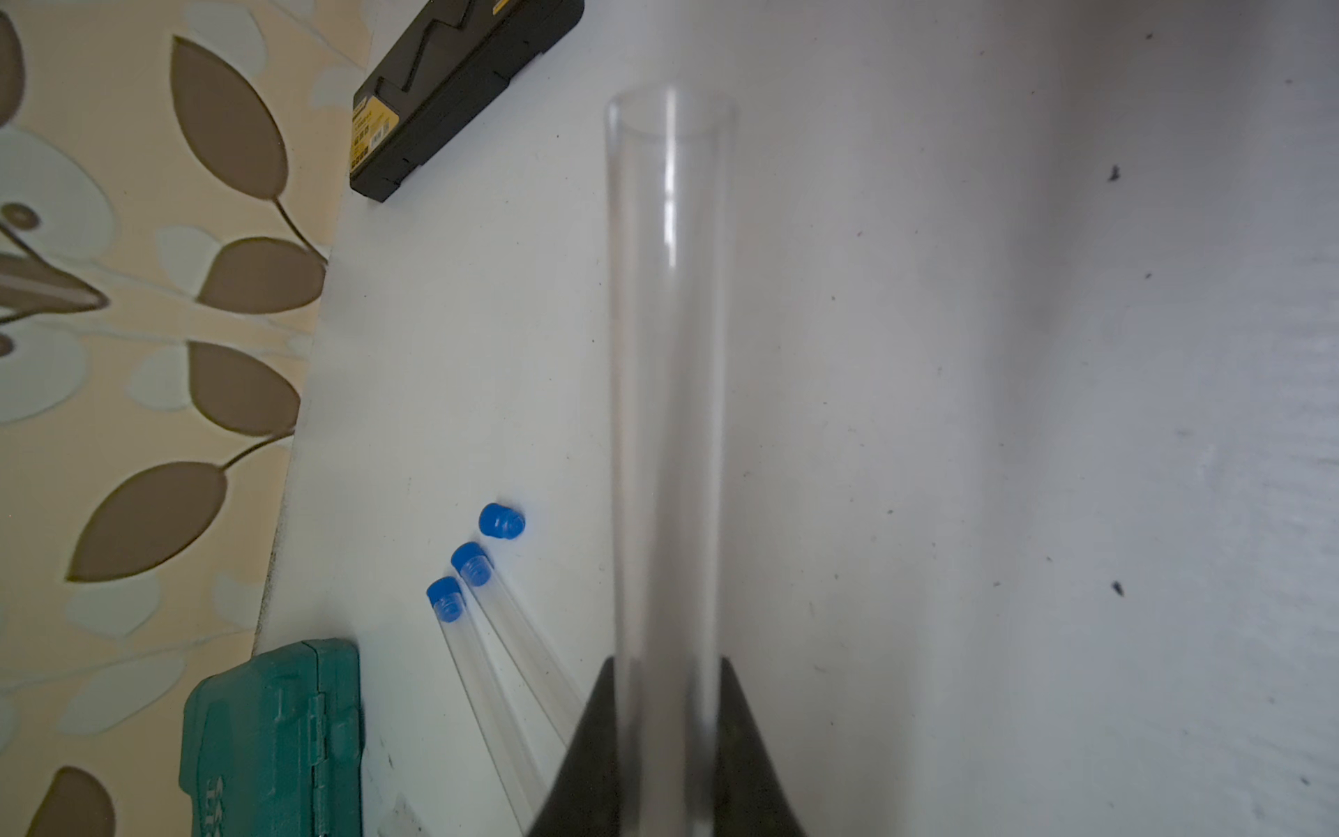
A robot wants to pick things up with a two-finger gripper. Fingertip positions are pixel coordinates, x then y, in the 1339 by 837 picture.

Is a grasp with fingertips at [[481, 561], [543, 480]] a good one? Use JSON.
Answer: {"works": false, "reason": "blocked"}

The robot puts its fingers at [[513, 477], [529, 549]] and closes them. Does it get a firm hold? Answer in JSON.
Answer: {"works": false, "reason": "slips"}

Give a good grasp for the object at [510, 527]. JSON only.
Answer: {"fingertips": [[501, 557], [518, 485]]}

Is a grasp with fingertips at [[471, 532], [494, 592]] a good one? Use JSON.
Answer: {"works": true}

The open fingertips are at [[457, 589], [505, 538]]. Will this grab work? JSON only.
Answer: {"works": false, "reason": "blocked"}

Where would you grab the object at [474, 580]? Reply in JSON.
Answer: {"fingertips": [[481, 508], [481, 618]]}

